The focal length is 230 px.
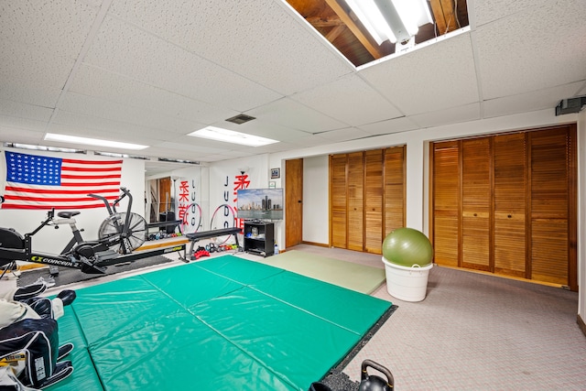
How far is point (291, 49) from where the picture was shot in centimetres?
168

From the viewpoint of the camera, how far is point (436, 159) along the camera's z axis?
4.36 metres

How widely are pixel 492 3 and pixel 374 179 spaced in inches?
171

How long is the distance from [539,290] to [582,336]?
4.01 ft

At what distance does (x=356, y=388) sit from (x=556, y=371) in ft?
5.55

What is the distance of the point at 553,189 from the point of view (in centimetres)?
346

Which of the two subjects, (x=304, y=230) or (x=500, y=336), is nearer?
(x=500, y=336)

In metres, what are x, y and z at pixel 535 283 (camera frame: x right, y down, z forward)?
(3.74, 1.36, 3.55)

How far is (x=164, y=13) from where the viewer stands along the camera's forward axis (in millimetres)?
1316

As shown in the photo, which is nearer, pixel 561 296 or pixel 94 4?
pixel 94 4

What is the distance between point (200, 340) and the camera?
216 cm

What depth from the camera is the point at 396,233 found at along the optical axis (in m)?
3.27

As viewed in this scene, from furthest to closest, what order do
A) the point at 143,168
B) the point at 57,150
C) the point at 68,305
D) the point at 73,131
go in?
1. the point at 143,168
2. the point at 57,150
3. the point at 73,131
4. the point at 68,305

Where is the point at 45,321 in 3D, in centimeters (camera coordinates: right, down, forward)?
(-186, 95, 172)

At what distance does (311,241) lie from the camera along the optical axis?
6625mm

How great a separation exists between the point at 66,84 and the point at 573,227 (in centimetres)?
644

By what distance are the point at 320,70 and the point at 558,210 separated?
13.8 feet

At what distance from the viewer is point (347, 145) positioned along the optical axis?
4.87 metres

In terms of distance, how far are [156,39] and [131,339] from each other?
255 centimetres

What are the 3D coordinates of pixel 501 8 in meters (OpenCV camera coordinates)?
(1.19, -1.07, 1.31)

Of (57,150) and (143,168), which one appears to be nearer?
(57,150)

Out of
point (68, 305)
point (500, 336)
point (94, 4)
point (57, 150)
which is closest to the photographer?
point (94, 4)

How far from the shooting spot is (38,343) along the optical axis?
1569 millimetres
